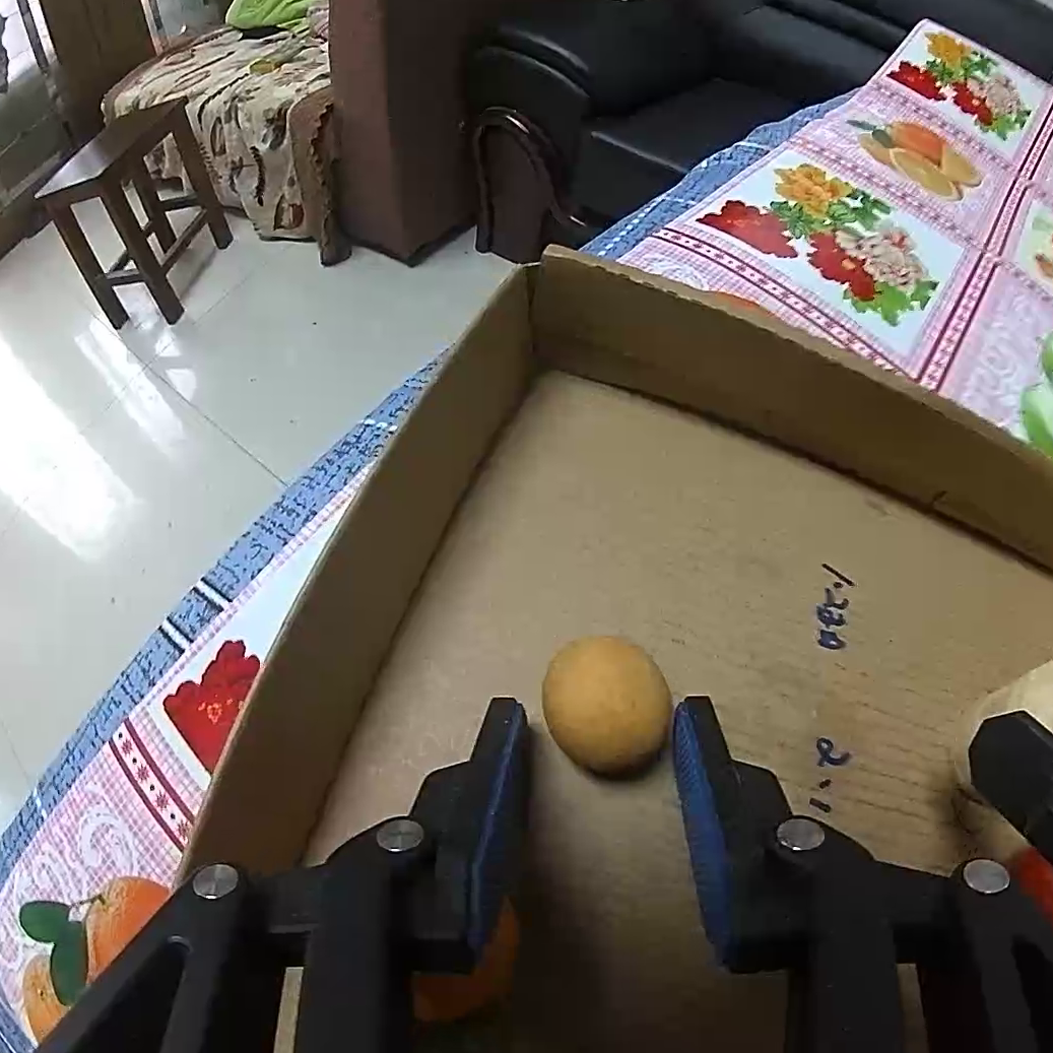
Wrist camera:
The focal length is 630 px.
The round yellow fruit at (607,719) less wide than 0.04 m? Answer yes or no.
Yes
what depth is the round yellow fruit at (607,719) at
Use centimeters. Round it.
11 cm
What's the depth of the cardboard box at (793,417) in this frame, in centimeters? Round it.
16 cm
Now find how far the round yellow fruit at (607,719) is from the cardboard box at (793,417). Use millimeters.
97 mm
